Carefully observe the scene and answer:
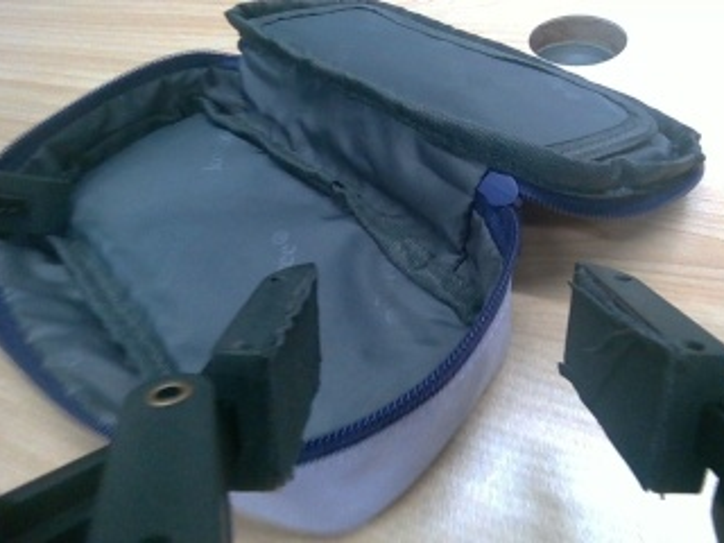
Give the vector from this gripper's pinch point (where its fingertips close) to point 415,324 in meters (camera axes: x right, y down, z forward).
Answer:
(0.000, 0.011, 0.049)

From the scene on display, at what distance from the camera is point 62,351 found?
0.568ft

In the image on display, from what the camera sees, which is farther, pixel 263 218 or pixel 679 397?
pixel 263 218

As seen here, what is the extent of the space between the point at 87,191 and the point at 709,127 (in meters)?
0.275

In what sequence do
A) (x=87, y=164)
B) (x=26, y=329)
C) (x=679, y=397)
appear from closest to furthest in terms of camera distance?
(x=679, y=397) < (x=26, y=329) < (x=87, y=164)

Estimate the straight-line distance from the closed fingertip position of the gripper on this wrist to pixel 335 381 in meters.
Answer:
0.055

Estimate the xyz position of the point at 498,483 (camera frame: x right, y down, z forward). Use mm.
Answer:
(39, 60, 136)

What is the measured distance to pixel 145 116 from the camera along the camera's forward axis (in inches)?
9.66

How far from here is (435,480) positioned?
14.0 centimetres

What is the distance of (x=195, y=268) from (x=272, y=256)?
31 millimetres

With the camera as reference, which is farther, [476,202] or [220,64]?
[220,64]

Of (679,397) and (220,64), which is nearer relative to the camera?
(679,397)

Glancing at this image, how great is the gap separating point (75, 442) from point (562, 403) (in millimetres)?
159

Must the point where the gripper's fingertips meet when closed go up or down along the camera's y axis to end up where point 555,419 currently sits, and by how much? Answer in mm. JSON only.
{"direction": "down", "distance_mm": 38}

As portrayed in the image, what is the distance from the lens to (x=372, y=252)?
0.183m

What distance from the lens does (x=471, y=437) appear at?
14.5cm

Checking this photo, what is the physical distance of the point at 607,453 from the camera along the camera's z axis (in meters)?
0.134

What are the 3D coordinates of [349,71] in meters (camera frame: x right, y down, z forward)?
(-0.004, -0.078, 0.193)

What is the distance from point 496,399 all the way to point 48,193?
19.4 cm

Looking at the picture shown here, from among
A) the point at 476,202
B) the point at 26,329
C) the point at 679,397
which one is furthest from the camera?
the point at 26,329

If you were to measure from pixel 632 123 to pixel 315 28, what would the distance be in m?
0.145

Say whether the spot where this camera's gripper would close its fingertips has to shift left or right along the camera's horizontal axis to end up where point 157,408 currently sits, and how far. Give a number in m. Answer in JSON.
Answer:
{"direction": "left", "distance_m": 0.044}

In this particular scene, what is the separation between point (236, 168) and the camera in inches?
8.92

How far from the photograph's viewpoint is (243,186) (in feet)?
0.719

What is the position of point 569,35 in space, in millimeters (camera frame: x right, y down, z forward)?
(115, -131, 263)

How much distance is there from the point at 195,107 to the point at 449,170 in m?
0.154

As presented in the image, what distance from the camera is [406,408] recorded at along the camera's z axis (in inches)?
3.65
